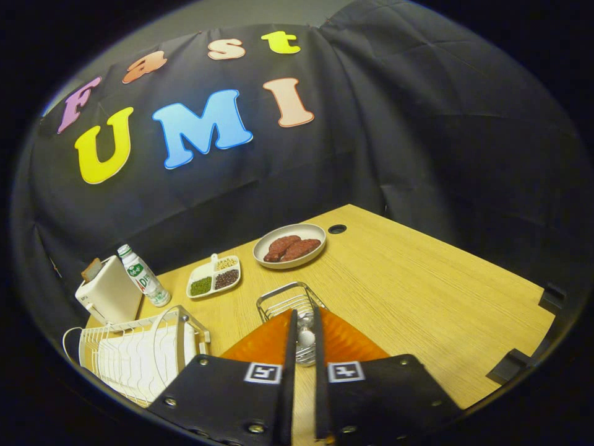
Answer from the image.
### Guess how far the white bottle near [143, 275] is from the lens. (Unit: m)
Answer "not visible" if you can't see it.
0.357 meters

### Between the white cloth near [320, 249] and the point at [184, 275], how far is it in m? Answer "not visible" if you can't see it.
not visible

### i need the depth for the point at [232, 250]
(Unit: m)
0.587 meters

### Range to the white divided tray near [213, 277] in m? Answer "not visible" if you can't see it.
0.460 meters

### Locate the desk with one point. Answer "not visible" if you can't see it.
[401, 291]

